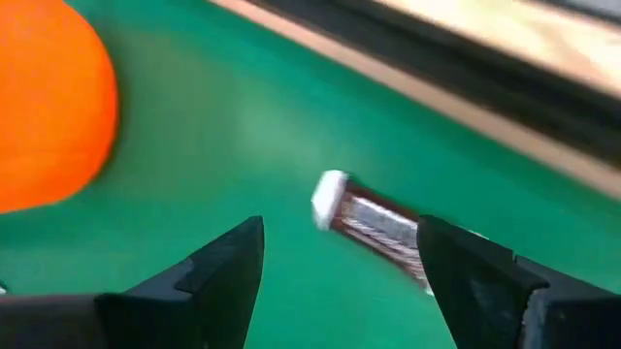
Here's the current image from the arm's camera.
| depth to the dark-wrapped candy @ <374, 223> | 5.8 inches |
| point <587, 103> or the orange bucket @ <49, 107> farther away | The orange bucket @ <49, 107> |
| point <62, 159> depth | 7.8 inches |
| nearer to lens (point <18, 111> / point <152, 99>) | Point <18, 111> |
